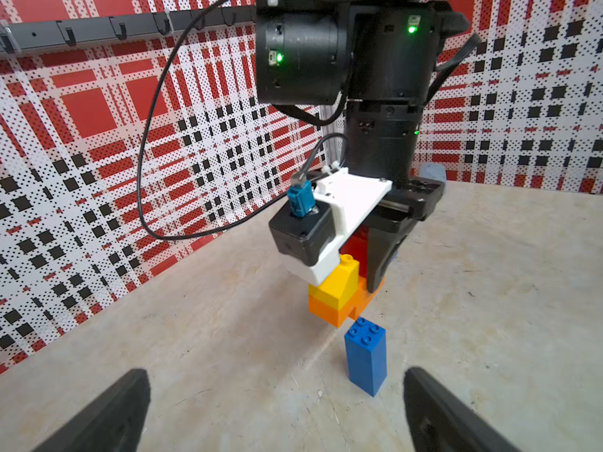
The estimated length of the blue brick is 9 cm.
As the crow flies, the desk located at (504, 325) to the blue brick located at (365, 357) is 21 cm.
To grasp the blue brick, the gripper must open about 4 cm.
